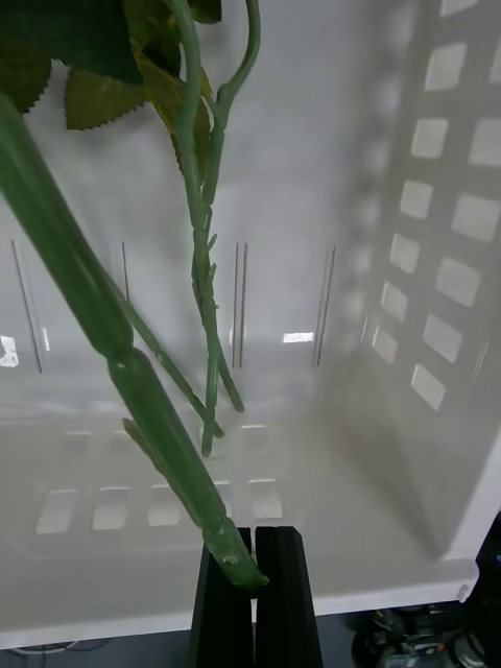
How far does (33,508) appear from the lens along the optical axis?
0.194m

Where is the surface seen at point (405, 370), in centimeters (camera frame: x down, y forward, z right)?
(1.7, 20.0, 7.8)

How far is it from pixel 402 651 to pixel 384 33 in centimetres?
210.9

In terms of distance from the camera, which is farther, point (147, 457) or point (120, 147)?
point (147, 457)

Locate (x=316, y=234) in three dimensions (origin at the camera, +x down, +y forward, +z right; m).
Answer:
(-0.051, 0.206, 0.036)

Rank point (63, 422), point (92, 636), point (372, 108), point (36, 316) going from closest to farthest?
point (92, 636) < point (372, 108) < point (36, 316) < point (63, 422)

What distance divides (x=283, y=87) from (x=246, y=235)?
65mm

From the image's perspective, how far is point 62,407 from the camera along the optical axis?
234 mm

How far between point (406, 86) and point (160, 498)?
22.4cm

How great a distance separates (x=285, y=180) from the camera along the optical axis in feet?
0.630

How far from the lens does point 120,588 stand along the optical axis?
0.548ft

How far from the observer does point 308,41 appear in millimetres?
167

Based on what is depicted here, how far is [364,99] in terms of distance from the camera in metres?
0.180

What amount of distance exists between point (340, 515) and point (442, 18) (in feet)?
0.716

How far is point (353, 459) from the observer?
0.228 metres

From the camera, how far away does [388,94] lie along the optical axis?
181mm

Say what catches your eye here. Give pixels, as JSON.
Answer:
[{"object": "green stem", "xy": [145, 407]}]

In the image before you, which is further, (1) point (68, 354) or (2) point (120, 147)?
(1) point (68, 354)
